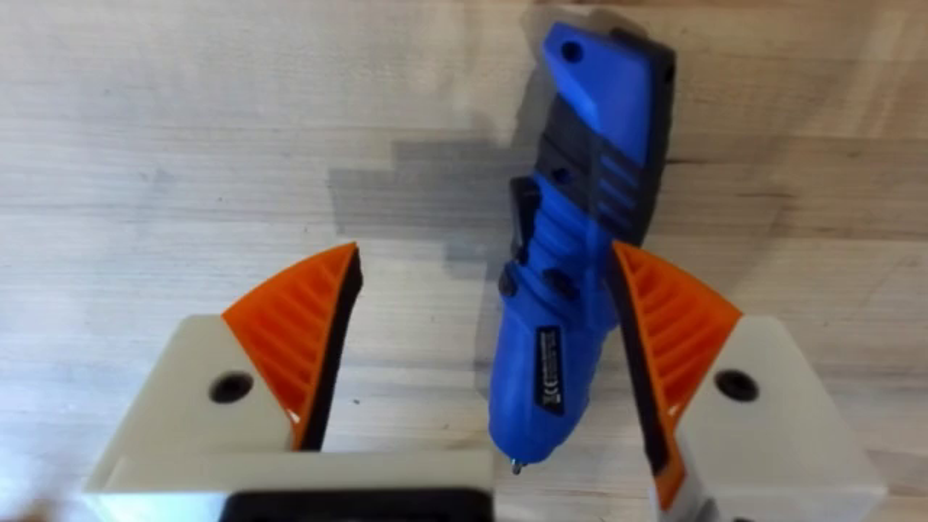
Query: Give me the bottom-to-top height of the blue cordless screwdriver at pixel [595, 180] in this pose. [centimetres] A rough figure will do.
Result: 4 centimeters
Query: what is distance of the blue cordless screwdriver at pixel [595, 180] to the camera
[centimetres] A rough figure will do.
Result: 19 centimeters
